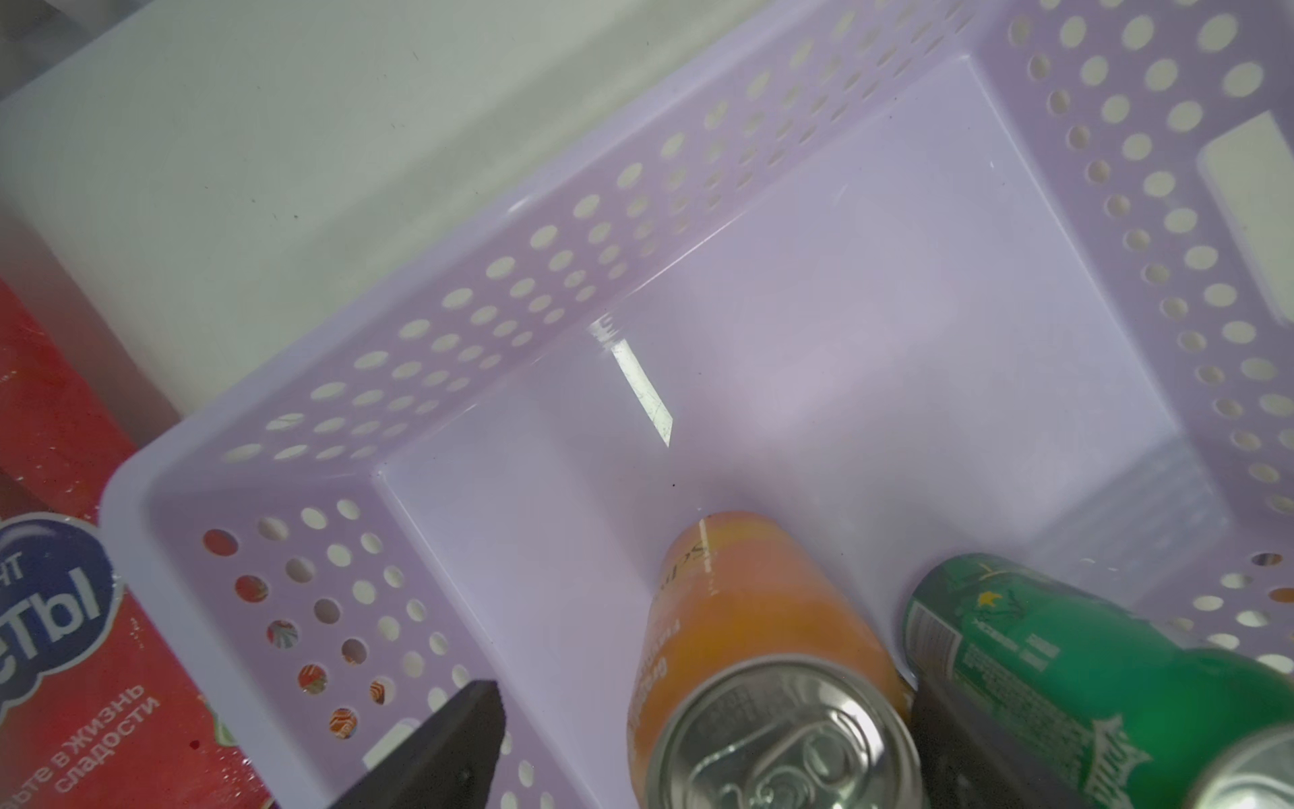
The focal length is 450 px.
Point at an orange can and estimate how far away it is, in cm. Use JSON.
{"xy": [770, 692], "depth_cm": 9.2}
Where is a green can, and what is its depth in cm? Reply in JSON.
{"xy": [1129, 706], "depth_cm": 10.8}
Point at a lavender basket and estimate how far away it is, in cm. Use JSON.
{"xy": [891, 293], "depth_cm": 20.5}
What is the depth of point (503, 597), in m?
0.202
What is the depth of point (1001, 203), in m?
0.205
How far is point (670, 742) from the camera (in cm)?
9.2
